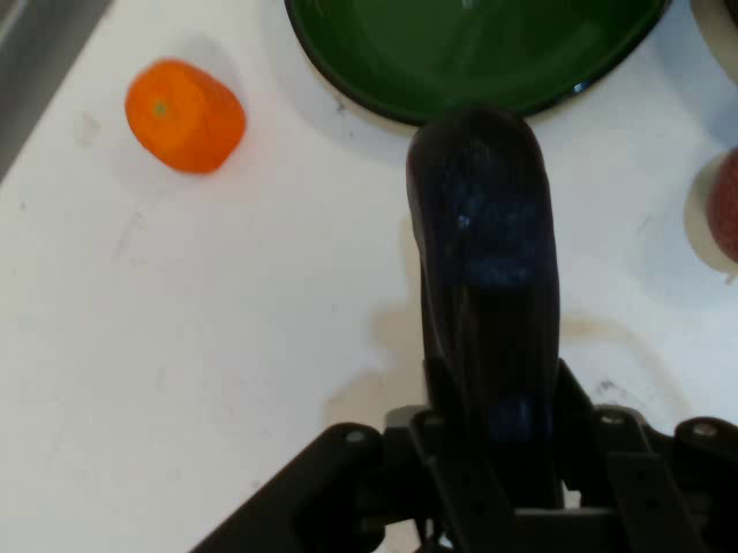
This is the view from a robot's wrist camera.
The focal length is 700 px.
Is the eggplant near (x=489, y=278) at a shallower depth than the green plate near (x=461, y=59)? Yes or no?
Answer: Yes.
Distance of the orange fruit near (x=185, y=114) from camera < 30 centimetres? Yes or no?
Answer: No.
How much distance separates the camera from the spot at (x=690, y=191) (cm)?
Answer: 36.3 centimetres.
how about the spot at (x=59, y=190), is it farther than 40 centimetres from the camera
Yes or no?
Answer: Yes.
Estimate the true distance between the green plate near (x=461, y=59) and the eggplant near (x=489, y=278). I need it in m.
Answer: 0.275 metres.
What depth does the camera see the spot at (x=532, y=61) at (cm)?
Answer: 38.8 centimetres.
